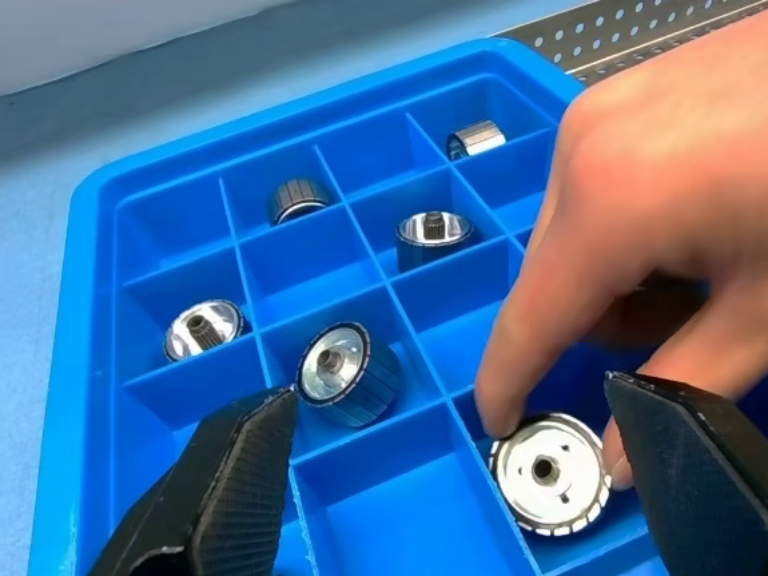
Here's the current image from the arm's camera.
Vertical direction only, in the image: which way is the shiny ribbed silver roller from the blue tray at 405,547, up or down?
Up.
width of the shiny ribbed silver roller less than 10 millimetres? (yes/no)
No.
